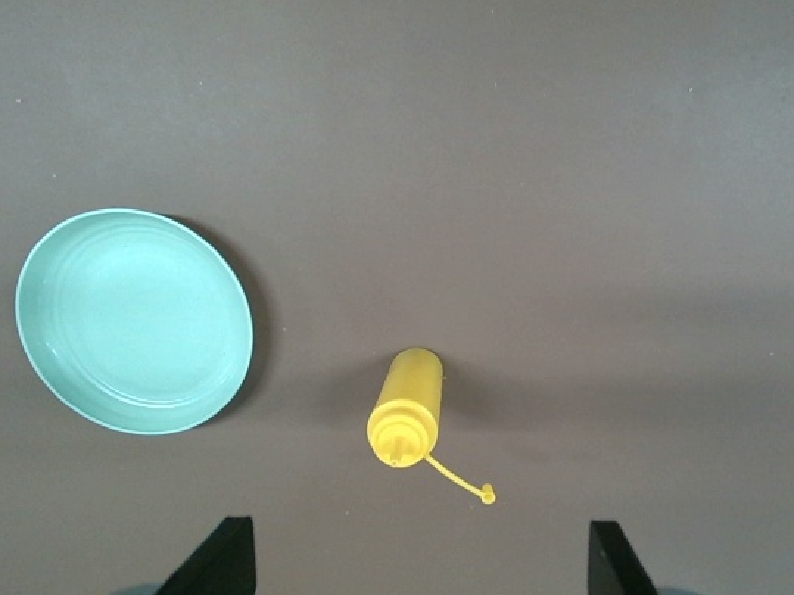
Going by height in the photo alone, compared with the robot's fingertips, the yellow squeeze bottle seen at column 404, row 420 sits higher.
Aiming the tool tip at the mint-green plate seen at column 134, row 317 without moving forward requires 27.6 centimetres to the left and 2.9 centimetres up.
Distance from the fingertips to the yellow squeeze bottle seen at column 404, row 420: 20.5 centimetres.
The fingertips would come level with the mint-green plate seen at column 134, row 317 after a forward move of 34.3 centimetres.
